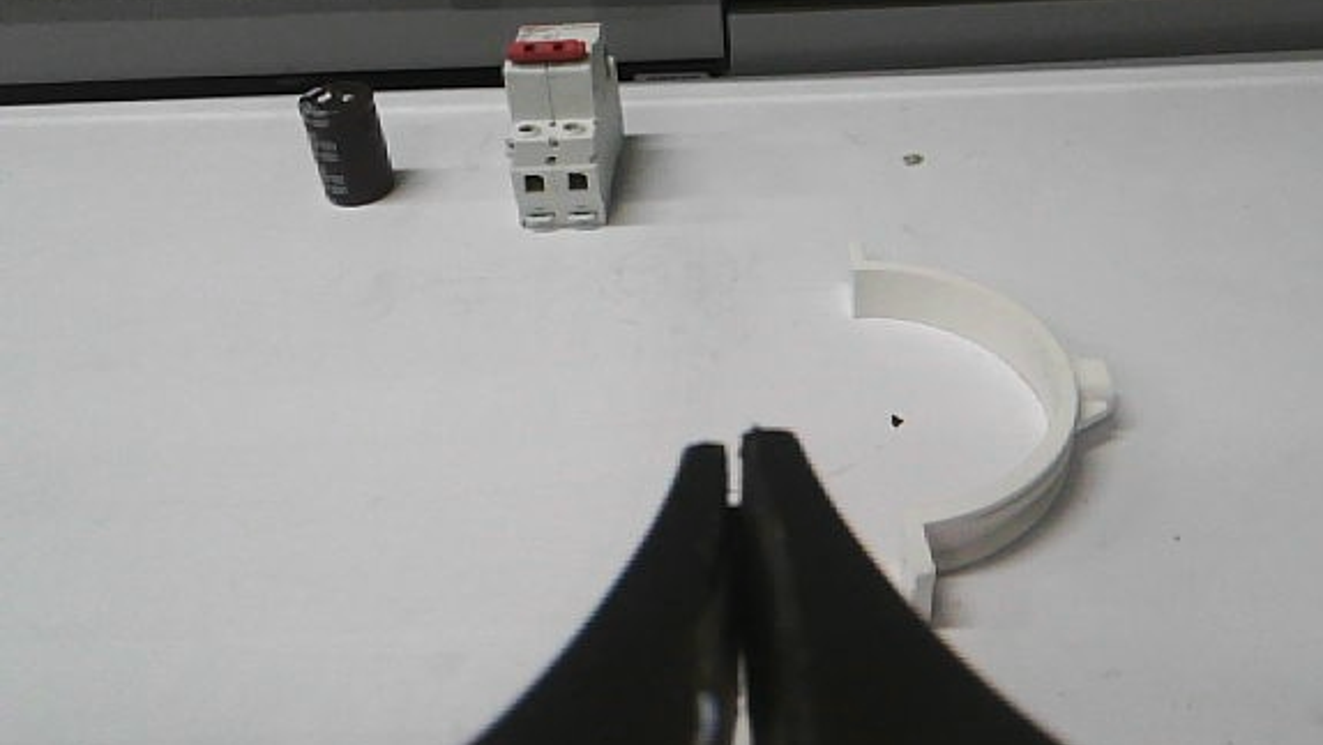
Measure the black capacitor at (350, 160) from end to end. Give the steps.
Actual span ≈ 5.2 cm
Opposite edges: (331, 85), (362, 203)
Span in pixels = √((362 − 331)² + (203 − 85)²) = 122 px
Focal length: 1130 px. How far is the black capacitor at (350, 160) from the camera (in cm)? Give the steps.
Distance from the camera = focal length × actual span ÷ span in pixels = 1130 × 5.2 ÷ 122 = 48.2 cm
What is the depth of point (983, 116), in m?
0.529
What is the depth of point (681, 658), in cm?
7.5
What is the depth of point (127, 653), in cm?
30.3
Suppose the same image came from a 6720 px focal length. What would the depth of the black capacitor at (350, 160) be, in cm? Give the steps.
Distance from the camera = focal length × actual span ÷ span in pixels = 6720 × 5.2 ÷ 122 = 286.4 cm
